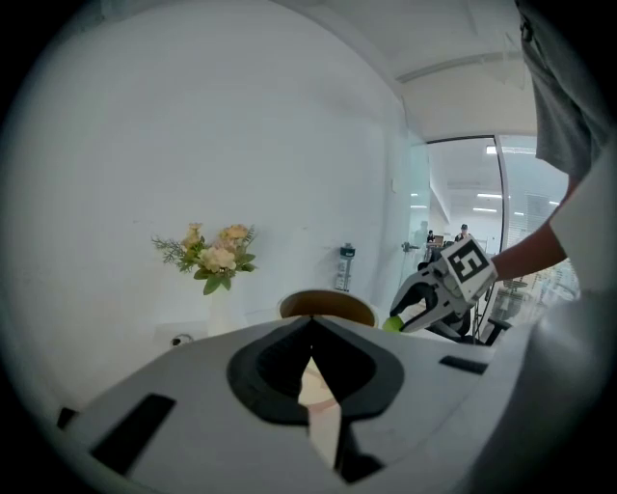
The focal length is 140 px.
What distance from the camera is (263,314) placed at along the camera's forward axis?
1.597 feet

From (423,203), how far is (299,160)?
5.596 feet

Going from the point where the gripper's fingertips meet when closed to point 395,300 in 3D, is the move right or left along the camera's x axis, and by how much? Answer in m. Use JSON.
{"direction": "right", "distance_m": 0.161}

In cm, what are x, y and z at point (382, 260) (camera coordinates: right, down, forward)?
(52.6, 11.1, 98.3)

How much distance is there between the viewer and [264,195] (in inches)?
17.95

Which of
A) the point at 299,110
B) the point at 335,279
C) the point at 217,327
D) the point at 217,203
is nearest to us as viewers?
the point at 217,327

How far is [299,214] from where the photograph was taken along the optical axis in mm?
543

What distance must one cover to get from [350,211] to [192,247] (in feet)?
2.172

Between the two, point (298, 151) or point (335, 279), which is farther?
point (335, 279)

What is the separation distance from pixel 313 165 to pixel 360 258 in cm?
55.1

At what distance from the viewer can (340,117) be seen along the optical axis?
586 mm

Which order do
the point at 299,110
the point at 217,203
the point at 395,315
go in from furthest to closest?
the point at 299,110 → the point at 217,203 → the point at 395,315

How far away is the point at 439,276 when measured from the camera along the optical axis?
0.677 ft

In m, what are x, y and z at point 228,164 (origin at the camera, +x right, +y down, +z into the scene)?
(-0.246, -0.246, 0.373)

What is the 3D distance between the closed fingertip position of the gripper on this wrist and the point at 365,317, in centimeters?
19.6

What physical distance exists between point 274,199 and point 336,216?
0.308m

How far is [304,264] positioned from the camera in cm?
59.0

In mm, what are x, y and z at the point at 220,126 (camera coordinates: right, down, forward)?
(-275, -367, 331)

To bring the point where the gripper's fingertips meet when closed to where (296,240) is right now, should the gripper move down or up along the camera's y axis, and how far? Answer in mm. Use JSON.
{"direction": "up", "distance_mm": 72}

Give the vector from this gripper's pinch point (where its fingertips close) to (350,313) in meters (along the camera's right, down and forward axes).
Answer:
(0.081, 0.094, 0.185)

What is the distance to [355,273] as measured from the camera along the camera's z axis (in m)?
0.806

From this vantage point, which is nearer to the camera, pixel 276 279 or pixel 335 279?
pixel 276 279

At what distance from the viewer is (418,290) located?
0.795ft

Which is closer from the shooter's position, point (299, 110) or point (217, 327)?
point (217, 327)

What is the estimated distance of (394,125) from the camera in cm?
92.0

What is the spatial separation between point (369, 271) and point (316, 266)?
1.503 feet

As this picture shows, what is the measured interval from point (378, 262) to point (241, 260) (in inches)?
35.75
